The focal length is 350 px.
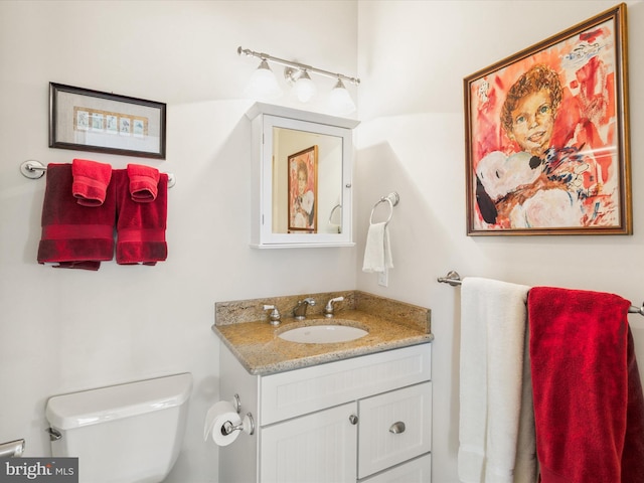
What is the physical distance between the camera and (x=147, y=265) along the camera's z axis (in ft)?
4.67

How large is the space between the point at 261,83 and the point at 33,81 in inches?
33.3

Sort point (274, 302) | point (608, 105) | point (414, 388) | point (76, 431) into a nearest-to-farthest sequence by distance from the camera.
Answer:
1. point (608, 105)
2. point (76, 431)
3. point (414, 388)
4. point (274, 302)

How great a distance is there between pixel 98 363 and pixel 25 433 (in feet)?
1.01

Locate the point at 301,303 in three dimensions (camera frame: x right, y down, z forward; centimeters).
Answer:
(-10, 31, 175)

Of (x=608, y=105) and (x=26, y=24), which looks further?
(x=26, y=24)

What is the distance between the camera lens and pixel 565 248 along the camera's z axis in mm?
1065

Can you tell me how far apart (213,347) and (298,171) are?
2.96 feet

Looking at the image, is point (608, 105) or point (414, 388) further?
point (414, 388)

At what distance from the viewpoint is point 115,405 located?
4.00 feet

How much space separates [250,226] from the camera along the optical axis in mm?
1657

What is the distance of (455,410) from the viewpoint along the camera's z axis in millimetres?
1399

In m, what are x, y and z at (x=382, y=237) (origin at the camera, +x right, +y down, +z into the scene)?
(0.28, -0.02, 1.60)

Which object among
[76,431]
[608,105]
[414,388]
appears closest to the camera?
[608,105]

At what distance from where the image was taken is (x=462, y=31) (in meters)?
1.38

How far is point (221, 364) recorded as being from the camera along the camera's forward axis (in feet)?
5.12

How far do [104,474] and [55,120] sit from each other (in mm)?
1262

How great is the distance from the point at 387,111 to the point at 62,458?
1.92m

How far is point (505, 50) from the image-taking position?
1.22 meters

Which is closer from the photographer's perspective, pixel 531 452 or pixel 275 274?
pixel 531 452

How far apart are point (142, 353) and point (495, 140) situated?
1602mm

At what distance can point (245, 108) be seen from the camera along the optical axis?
5.43 feet

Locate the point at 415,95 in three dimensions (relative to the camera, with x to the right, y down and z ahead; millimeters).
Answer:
(425, -669, 1584)
